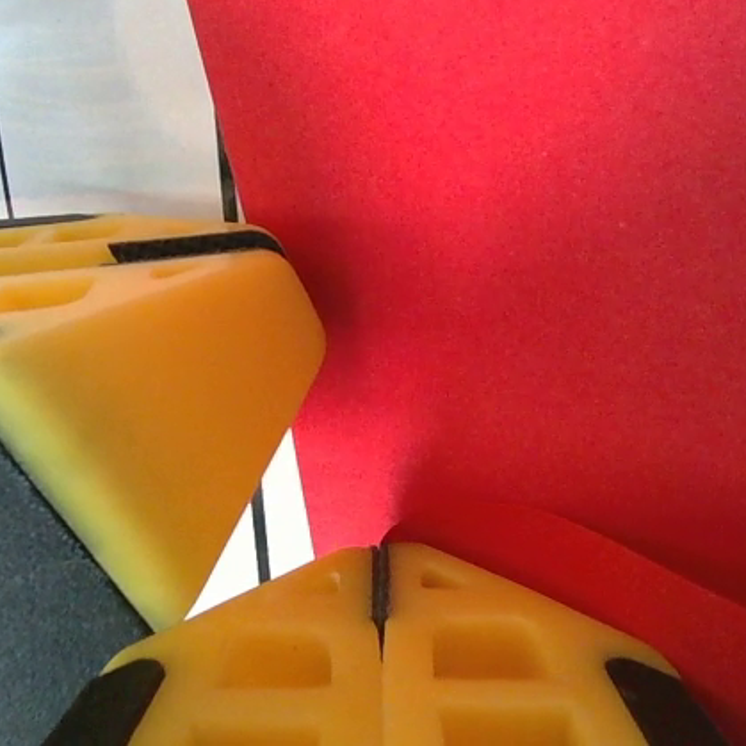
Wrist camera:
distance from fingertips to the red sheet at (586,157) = 0.060 m.
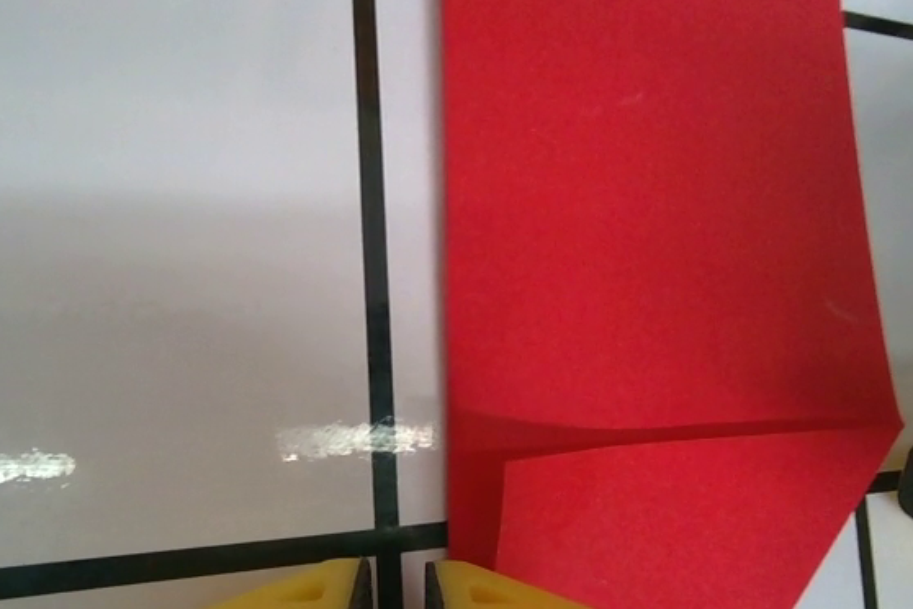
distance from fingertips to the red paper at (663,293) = 0.069 m.
